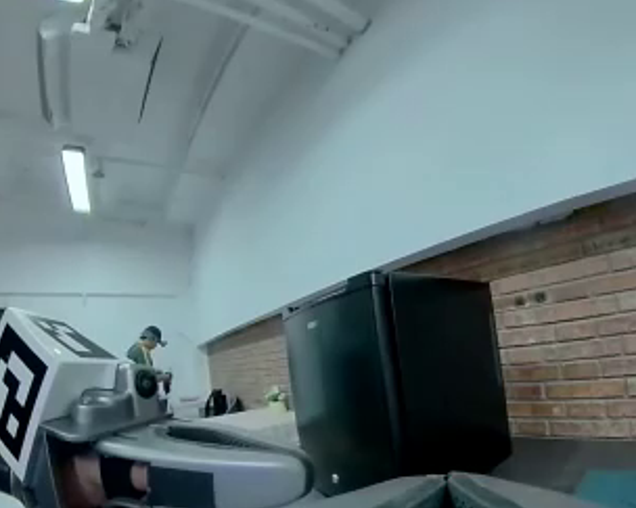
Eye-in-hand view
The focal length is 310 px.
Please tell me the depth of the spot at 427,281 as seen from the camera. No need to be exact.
0.6 metres
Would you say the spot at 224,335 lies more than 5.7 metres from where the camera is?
no
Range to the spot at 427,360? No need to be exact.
0.5 metres
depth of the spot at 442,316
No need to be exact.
0.6 metres
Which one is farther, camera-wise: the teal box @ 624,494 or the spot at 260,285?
the spot at 260,285
